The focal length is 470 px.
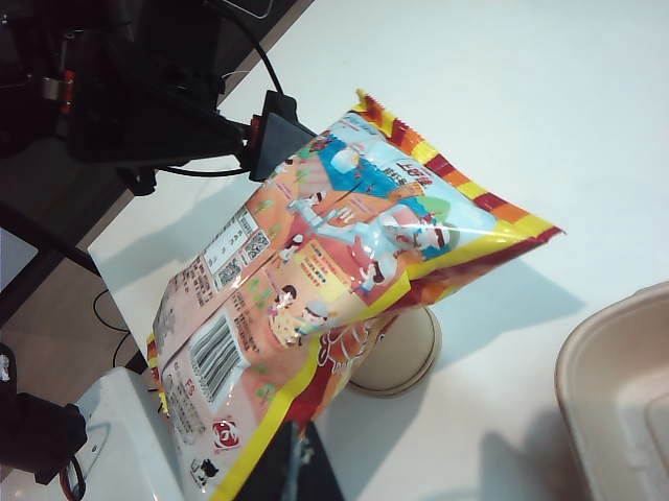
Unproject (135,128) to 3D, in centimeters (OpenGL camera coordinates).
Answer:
(-10.2, 6.0, -23.7)

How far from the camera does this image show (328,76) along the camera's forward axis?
578 millimetres

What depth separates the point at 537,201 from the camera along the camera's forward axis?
0.329 meters

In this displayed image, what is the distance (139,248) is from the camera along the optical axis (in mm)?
593

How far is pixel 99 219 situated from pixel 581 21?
2.829 m

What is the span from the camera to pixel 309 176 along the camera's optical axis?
21.4 cm

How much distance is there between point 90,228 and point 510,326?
2891mm

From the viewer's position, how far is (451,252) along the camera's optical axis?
16.2 cm

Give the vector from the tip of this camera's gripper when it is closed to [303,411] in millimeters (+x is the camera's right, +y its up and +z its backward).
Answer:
(-5, -23, -81)

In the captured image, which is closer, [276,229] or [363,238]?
[363,238]

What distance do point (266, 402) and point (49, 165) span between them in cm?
280.2

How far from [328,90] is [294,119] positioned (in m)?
0.280

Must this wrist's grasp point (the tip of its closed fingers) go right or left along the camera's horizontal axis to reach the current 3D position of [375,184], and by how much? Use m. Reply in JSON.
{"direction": "right", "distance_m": 0.023}

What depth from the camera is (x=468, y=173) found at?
0.376 metres

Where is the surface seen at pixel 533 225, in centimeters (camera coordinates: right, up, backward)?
(6.3, 0.8, -15.7)

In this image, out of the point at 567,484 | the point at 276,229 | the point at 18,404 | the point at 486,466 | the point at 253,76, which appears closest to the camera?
the point at 276,229

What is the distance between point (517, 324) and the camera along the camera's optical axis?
0.952ft

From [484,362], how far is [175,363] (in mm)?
181

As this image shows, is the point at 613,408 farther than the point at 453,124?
No

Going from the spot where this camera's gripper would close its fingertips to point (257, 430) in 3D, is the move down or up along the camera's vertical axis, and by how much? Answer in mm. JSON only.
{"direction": "down", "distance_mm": 28}

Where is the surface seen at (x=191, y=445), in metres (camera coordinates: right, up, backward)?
(-0.057, -0.075, -0.182)

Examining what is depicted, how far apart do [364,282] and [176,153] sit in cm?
12.9

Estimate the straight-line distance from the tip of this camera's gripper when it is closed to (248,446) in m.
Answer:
0.084

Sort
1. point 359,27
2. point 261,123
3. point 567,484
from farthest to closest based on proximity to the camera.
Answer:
point 359,27 → point 261,123 → point 567,484

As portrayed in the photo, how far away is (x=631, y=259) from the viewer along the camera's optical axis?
275 millimetres

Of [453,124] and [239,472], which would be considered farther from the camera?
[453,124]

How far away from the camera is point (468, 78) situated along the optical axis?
1.437 ft
